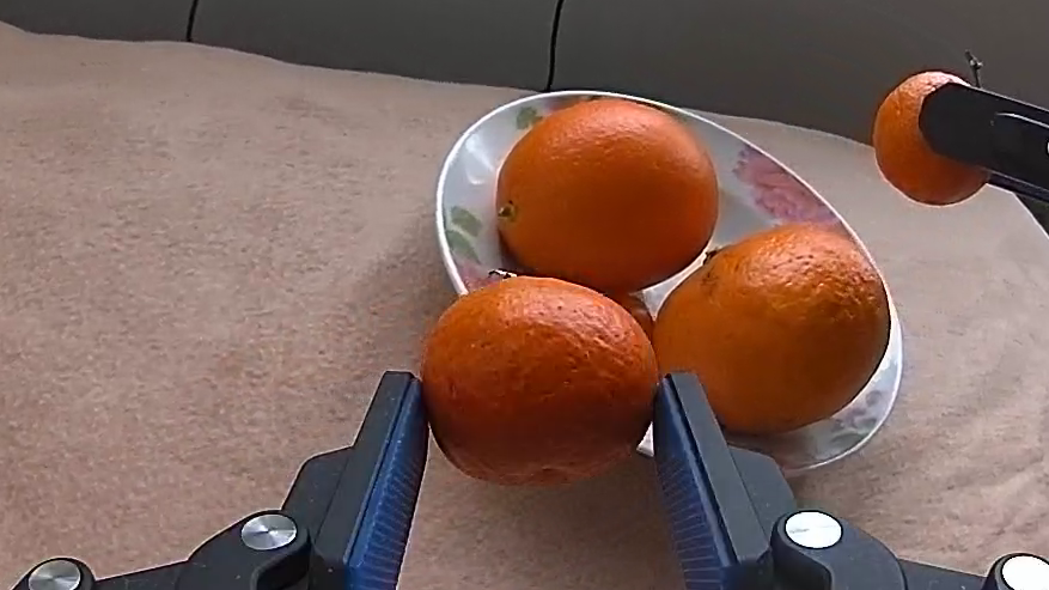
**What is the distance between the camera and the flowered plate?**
0.249 m.

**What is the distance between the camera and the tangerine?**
0.108 m.

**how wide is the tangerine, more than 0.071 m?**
No.

